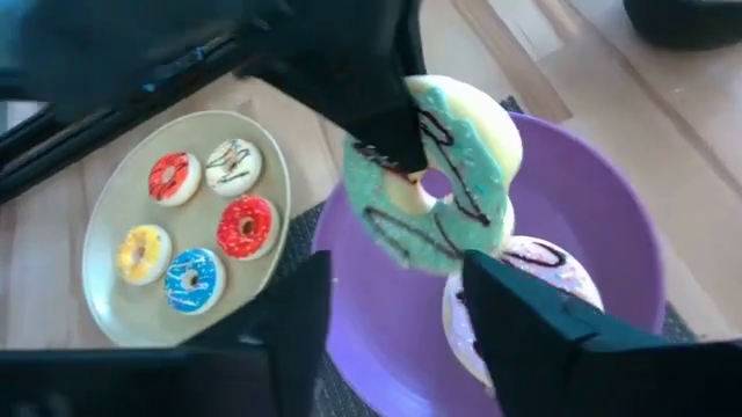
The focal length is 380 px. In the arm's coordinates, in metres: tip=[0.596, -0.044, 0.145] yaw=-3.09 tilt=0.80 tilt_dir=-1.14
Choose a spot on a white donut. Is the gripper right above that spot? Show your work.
White donut: pixel (554, 269)
Spot straight below the gripper: (469, 317)
Offset right in the image ≈ 0.049 m
Offset up in the image ≈ 0.019 m
Image right, in the arm's axes = (cos(yaw), sin(yaw)) = (cos(-3.09), sin(-3.09)) = (-0.999, -0.052)
Image up, in the arm's axes = (-sin(yaw), cos(yaw)) = (0.052, -0.999)
Move = offset right · image right + offset up · image up = 0.049 · (-0.999, -0.052) + 0.019 · (0.052, -0.999) = (-0.048, -0.022) m
Goal = tip + move = (0.596, -0.044) + (-0.048, -0.022) = (0.548, -0.066) m
Length of the move = √((-0.048)² + (-0.022)²) = 0.053 m
Lined up (within 0.02 m)? 0.053 ≥ 0.02, so no
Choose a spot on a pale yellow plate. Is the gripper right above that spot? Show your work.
Pale yellow plate: pixel (116, 185)
Spot straight below the gripper: (469, 317)
Offset right in the image ≈ -0.292 m
Offset up in the image ≈ 0.119 m
Image right, in the arm's axes = (cos(yaw), sin(yaw)) = (cos(-3.09), sin(-3.09)) = (-0.999, -0.052)
Image up, in the arm's axes = (-sin(yaw), cos(yaw)) = (0.052, -0.999)
Move = offset right · image right + offset up · image up = -0.292 · (-0.999, -0.052) + 0.119 · (0.052, -0.999) = (0.298, -0.104) m
Goal = tip + move = (0.596, -0.044) + (0.298, -0.104) = (0.894, -0.148) m
Length of the move = √(0.298² + (-0.104)²) = 0.316 m
Lined up (within 0.02 m)? 0.316 ≥ 0.02, so no
